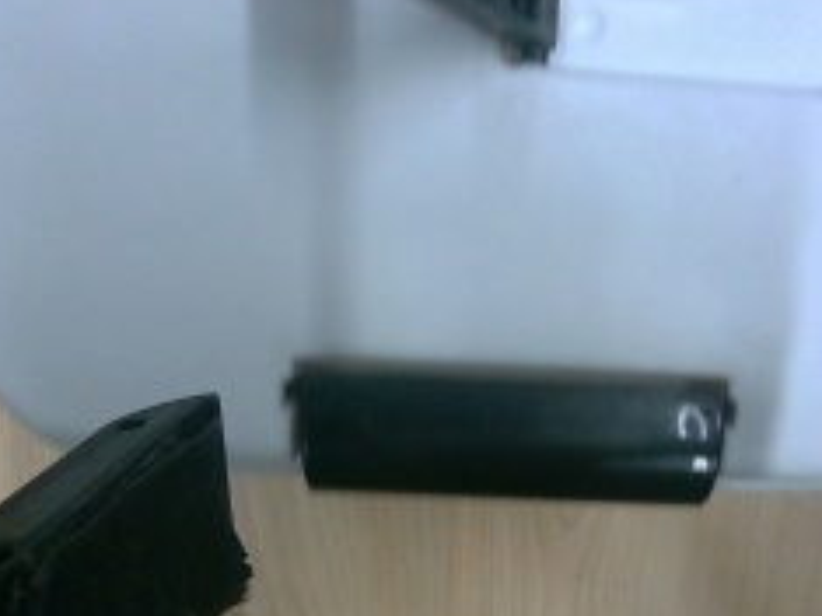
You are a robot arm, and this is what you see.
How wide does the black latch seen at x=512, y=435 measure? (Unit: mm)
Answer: 20 mm
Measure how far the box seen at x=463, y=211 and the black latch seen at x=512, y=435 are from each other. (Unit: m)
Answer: 0.035 m
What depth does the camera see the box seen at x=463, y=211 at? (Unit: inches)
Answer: 4.5 in
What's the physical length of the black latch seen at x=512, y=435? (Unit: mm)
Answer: 69 mm
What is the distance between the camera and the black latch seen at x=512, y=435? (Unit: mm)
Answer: 120 mm
